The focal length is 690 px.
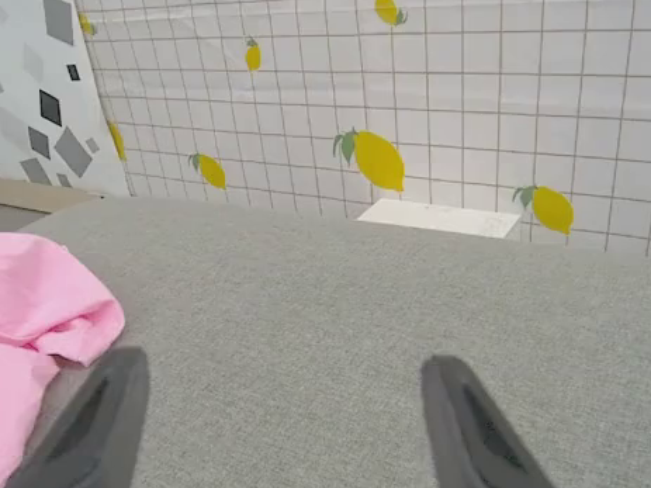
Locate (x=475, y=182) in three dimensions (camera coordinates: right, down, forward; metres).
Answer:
(0.204, -0.083, 0.988)

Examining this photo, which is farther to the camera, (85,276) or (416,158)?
(416,158)

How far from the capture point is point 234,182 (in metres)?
1.21

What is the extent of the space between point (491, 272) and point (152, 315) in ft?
0.66

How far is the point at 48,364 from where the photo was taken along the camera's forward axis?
0.35 meters

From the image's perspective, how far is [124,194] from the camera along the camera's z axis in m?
1.37

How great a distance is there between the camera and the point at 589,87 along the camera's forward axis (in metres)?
0.86

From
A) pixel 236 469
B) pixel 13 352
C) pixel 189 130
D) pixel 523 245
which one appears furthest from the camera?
pixel 189 130

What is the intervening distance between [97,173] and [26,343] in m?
1.08

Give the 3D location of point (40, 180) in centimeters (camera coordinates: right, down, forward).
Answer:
(-63.3, -14.2, 151.0)

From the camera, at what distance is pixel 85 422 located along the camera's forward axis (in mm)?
90

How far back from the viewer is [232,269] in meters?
0.45

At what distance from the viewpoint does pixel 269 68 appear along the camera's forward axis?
42.36 inches

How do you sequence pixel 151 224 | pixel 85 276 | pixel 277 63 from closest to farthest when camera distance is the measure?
pixel 85 276
pixel 151 224
pixel 277 63

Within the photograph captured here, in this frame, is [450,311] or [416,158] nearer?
[450,311]

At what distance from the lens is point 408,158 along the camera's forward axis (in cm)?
102.5

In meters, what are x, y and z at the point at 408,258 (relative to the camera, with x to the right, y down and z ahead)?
(0.052, 0.009, 0.445)

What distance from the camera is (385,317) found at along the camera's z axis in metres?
0.38

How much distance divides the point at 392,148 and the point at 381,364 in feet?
2.37

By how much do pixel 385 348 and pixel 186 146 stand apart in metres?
0.95

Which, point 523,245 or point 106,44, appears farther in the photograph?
point 106,44

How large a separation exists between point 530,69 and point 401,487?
72.3cm

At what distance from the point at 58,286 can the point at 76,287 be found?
11mm
